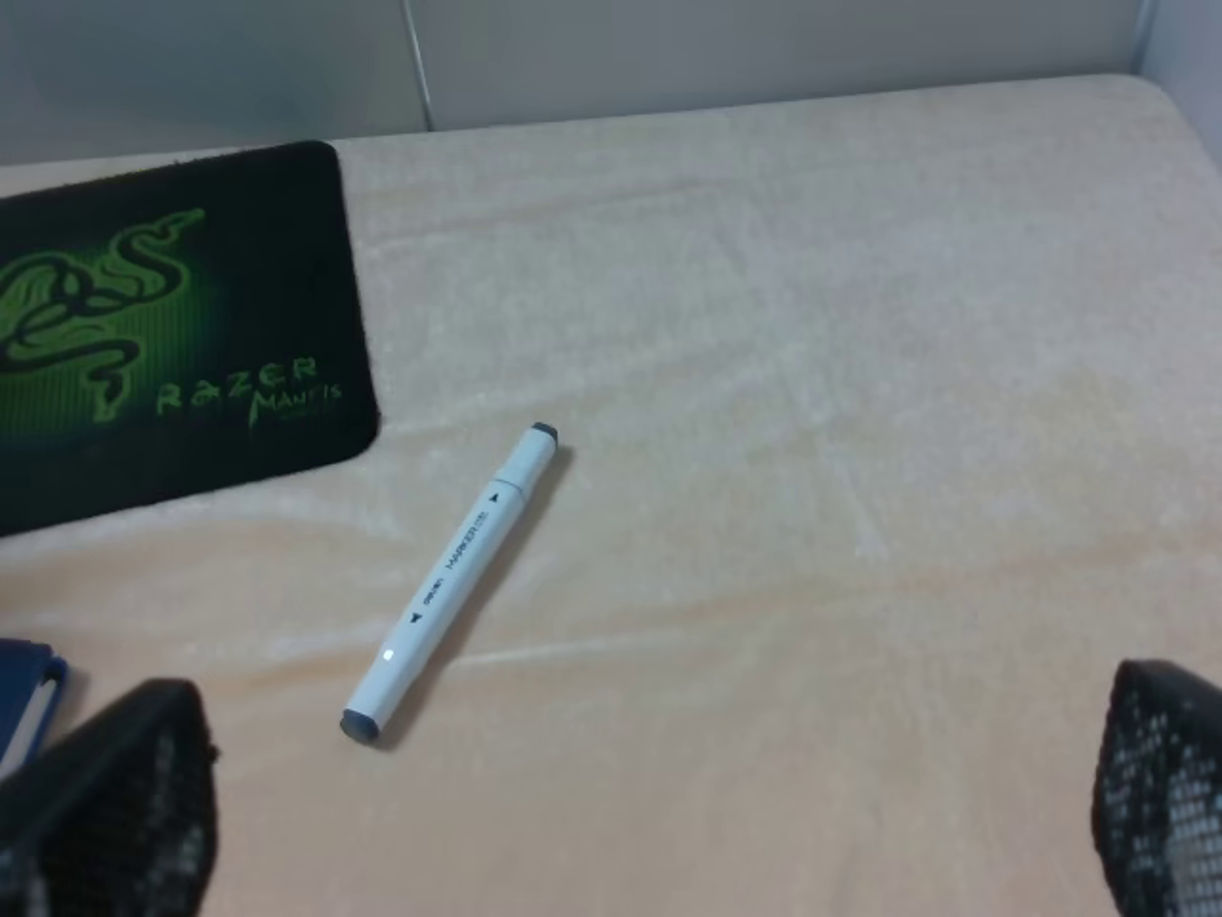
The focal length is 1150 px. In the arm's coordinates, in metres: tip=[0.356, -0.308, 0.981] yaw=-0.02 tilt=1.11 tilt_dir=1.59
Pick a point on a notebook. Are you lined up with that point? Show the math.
Notebook: pixel (31, 669)
Where the gripper would land if lowered straight down: below the image
Gap right in the image ≈ -0.227 m
Gap up in the image ≈ 0.162 m
Image right, in the arm's axes = (cos(yaw), sin(yaw)) = (cos(-0.02), sin(-0.02)) = (1.000, -0.020)
Image up, in the arm's axes = (-sin(yaw), cos(yaw)) = (0.020, 1.000)
Move = gap right × image right + gap up × image up = -0.227 × (1.000, -0.020) + 0.162 × (0.020, 1.000) = (-0.224, 0.167) m
Goal = tip + move = (0.356, -0.308) + (-0.224, 0.167) = (0.132, -0.141) m
Distance to move = √((-0.224)² + 0.167²) = 0.279 m
Lined up (within 0.02 m)? 0.279 ≥ 0.02, so no
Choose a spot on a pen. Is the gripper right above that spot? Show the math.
Pen: pixel (430, 612)
Where the gripper would land if lowered straight down: below the image
Gap right in the image ≈ -0.087 m
Gap up in the image ≈ 0.178 m
Image right, in the arm's axes = (cos(yaw), sin(yaw)) = (cos(-0.02), sin(-0.02)) = (1.000, -0.020)
Image up, in the arm's axes = (-sin(yaw), cos(yaw)) = (0.020, 1.000)
Move = gap right × image right + gap up × image up = -0.087 × (1.000, -0.020) + 0.178 × (0.020, 1.000) = (-0.083, 0.180) m
Goal = tip + move = (0.356, -0.308) + (-0.083, 0.180) = (0.273, -0.128) m
Distance to move = √((-0.083)² + 0.180²) = 0.198 m
Lined up (within 0.02 m)? 0.198 ≥ 0.02, so no
